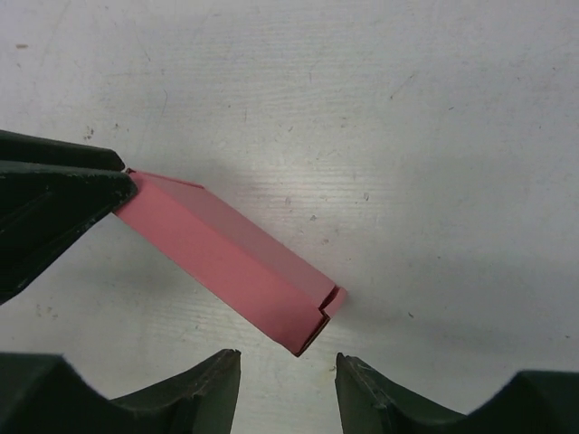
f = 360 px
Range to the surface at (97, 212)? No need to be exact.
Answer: Somewhere near 17 cm.
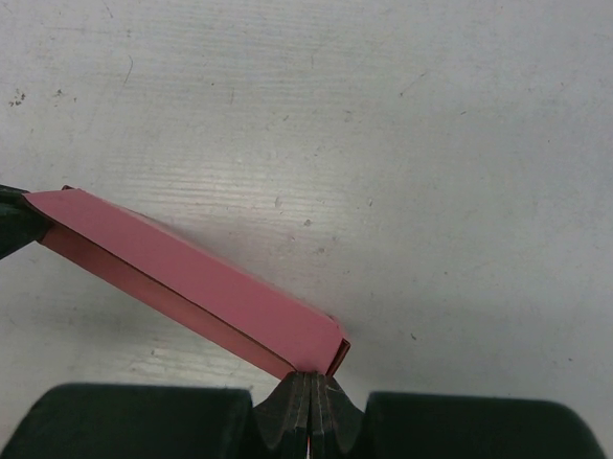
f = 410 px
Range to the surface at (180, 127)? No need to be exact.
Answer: Somewhere near 25 cm.
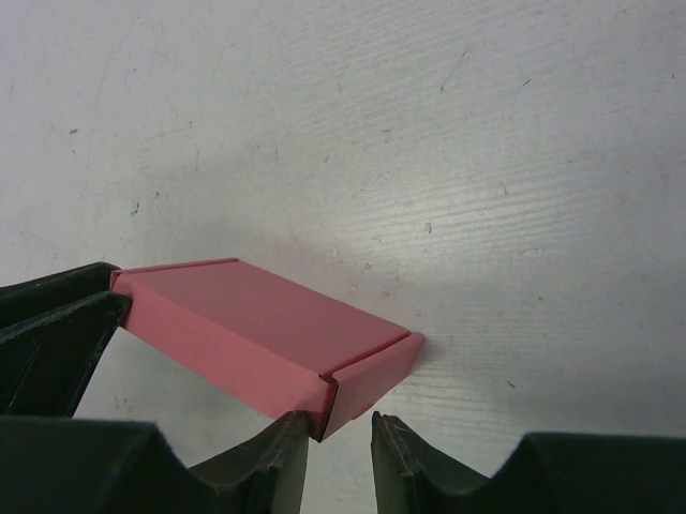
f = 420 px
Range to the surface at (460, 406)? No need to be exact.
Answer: Somewhere near 20 cm.
